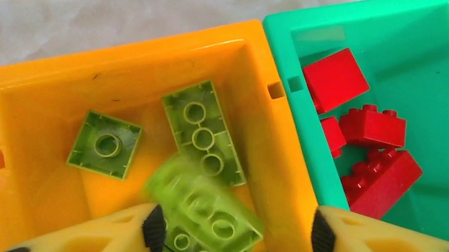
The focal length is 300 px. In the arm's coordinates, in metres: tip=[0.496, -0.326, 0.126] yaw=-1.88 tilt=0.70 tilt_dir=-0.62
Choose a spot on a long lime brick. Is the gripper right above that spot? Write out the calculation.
Long lime brick: pixel (204, 135)
Where the gripper would land: (203, 199)
Gap right in the picture ≈ 0.001 m
Gap up in the picture ≈ 0.036 m
Picture right, in the arm's axes = (cos(yaw), sin(yaw)) = (cos(-1.88), sin(-1.88)) = (-0.304, -0.953)
Picture up, in the arm's axes = (-sin(yaw), cos(yaw)) = (0.953, -0.304)
Move = gap right × picture right + gap up × picture up = 0.001 × (-0.304, -0.953) + 0.036 × (0.953, -0.304) = (0.034, -0.012) m
Goal = tip + move = (0.496, -0.326) + (0.034, -0.012) = (0.530, -0.338) m
Distance to move = √(0.034² + (-0.012)²) = 0.036 m
Lined up (within 0.02 m)? 0.036 ≥ 0.02, so no
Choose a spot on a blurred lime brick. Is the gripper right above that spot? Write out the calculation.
Blurred lime brick: pixel (203, 211)
Where the gripper would land: (203, 199)
Gap right in the picture ≈ 0.001 m
Gap up in the picture ≈ -0.006 m
Picture right, in the arm's axes = (cos(yaw), sin(yaw)) = (cos(-1.88), sin(-1.88)) = (-0.304, -0.953)
Picture up, in the arm's axes = (-sin(yaw), cos(yaw)) = (0.953, -0.304)
Move = gap right × picture right + gap up × picture up = 0.001 × (-0.304, -0.953) + (-0.006) × (0.953, -0.304) = (-0.006, 0.001) m
Goal = tip + move = (0.496, -0.326) + (-0.006, 0.001) = (0.490, -0.325) m
Distance to move = √((-0.006)² + 0.001²) = 0.006 m
Lined up (within 0.02 m)? 0.006 < 0.02, so yes
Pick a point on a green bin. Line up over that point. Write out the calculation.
Green bin: pixel (361, 4)
Where the gripper would land: (203, 199)
Gap right in the picture ≈ 0.071 m
Gap up in the picture ≈ 0.100 m
Picture right, in the arm's axes = (cos(yaw), sin(yaw)) = (cos(-1.88), sin(-1.88)) = (-0.304, -0.953)
Picture up, in the arm's axes = (-sin(yaw), cos(yaw)) = (0.953, -0.304)
Move = gap right × picture right + gap up × picture up = 0.071 × (-0.304, -0.953) + 0.100 × (0.953, -0.304) = (0.074, -0.098) m
Goal = tip + move = (0.496, -0.326) + (0.074, -0.098) = (0.570, -0.424) m
Distance to move = √(0.074² + (-0.098)²) = 0.123 m
Lined up before moving (within 0.02 m)? 0.123 ≥ 0.02, so no
